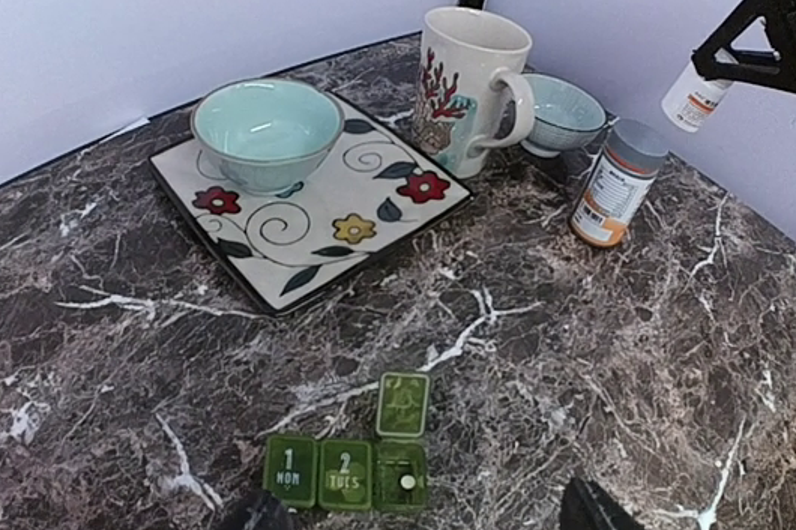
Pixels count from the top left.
(1) Would a rightward swipe starting at the round whitish cap located at 633,140, as seen by the camera, head toward the mug?
Solution: no
(2) Suppose the mug is centered in the frame; which way should the camera turn to center the round whitish cap located at 633,140 instead, right or left?
Solution: right
(3) Trimming the picture strip by strip from its bottom, does the mug survive longer than the round whitish cap located at 633,140?
Solution: yes
